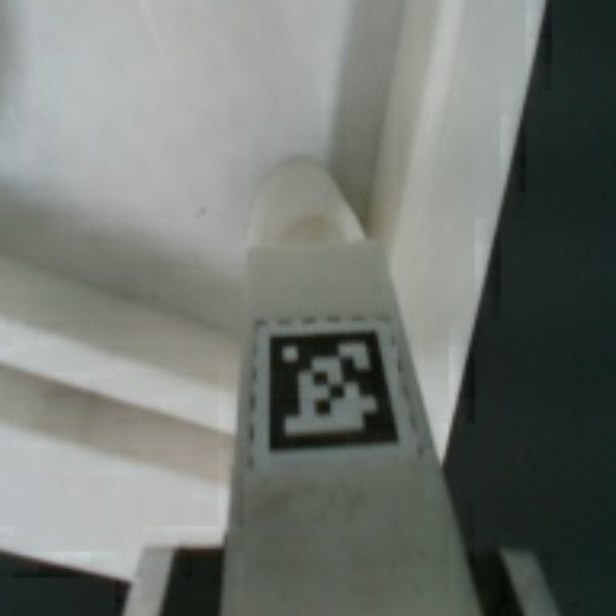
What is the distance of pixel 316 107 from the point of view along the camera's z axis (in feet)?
0.482

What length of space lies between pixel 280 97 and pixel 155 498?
71 millimetres

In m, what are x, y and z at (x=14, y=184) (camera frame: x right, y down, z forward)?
(-0.080, -0.019, 0.137)

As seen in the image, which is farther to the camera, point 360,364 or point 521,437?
point 521,437

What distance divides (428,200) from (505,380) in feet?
0.220

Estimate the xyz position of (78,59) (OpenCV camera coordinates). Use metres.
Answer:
(-0.061, -0.037, 0.135)

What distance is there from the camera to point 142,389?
12.9 cm

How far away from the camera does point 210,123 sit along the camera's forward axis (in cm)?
14.2

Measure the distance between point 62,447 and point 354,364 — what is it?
0.084m

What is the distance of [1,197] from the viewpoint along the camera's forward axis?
13.7 centimetres

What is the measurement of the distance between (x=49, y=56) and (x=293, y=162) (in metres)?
0.067

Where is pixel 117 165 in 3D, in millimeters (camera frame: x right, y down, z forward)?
(-53, -22, 140)

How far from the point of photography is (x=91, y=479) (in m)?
0.130

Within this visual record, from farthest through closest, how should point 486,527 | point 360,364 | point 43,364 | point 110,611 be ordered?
1. point 486,527
2. point 110,611
3. point 43,364
4. point 360,364

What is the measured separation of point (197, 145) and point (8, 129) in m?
0.049

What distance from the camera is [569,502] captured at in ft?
0.626

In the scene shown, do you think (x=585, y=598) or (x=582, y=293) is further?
(x=585, y=598)

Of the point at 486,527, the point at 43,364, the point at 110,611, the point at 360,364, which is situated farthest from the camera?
the point at 486,527

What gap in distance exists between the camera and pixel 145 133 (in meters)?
0.140

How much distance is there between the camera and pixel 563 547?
0.194 meters

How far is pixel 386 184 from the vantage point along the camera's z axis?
140 millimetres

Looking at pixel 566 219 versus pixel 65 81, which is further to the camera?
pixel 566 219

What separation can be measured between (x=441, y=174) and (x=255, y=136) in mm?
52
